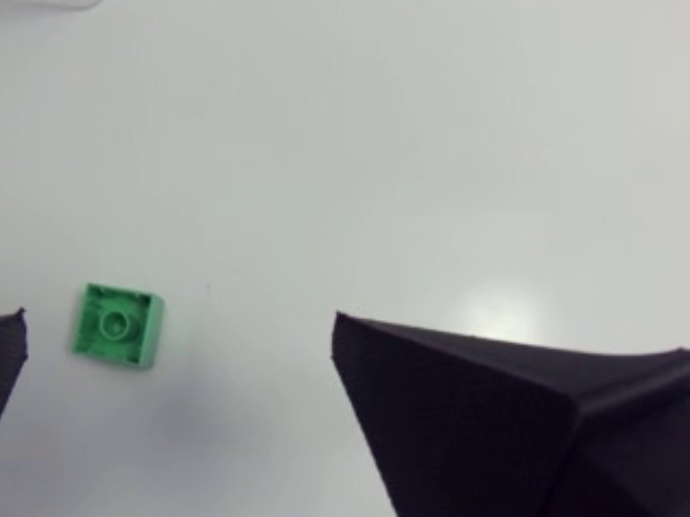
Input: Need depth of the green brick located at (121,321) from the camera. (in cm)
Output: 20.1
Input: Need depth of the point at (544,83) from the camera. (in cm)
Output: 26.9
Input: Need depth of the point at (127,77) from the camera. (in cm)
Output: 24.1
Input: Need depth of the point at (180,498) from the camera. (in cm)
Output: 19.4
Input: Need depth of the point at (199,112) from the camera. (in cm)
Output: 24.0
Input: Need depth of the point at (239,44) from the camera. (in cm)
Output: 25.4
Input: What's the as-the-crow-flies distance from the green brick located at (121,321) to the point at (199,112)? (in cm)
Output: 11.5
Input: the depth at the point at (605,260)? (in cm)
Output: 24.5
